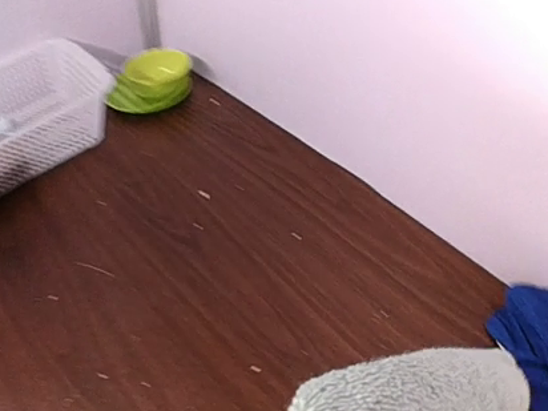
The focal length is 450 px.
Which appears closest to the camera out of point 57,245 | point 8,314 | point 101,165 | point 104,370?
point 104,370

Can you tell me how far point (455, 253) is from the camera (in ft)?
1.765

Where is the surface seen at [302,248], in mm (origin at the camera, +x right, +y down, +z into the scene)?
(34, 51, 540)

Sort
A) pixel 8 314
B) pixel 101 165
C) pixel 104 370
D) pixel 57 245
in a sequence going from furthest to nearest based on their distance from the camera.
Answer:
pixel 101 165
pixel 57 245
pixel 8 314
pixel 104 370

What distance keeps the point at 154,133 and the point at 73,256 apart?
0.800 ft

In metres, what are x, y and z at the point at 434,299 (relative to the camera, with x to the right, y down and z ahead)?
(0.185, 0.110, 0.493)

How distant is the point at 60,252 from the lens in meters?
0.524

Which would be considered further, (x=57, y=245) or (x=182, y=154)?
(x=182, y=154)

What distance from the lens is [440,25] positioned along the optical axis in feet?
1.348

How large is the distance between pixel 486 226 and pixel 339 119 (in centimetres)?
23.9

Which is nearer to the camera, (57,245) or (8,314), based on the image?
(8,314)

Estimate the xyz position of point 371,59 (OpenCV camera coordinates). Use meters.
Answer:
(0.114, -0.173, 0.504)

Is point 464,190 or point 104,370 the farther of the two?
point 464,190

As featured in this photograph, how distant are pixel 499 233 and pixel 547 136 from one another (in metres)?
0.143

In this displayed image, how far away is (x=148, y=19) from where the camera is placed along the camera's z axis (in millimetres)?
820

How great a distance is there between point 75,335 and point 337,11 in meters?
0.479

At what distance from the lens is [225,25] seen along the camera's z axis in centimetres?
67.7

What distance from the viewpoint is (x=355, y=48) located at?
0.513 metres

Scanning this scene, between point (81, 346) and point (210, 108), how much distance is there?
0.434m

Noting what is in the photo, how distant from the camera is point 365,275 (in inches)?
20.26

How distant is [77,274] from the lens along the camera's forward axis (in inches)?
19.79

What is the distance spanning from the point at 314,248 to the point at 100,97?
0.363 meters

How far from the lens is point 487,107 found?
41.7 centimetres
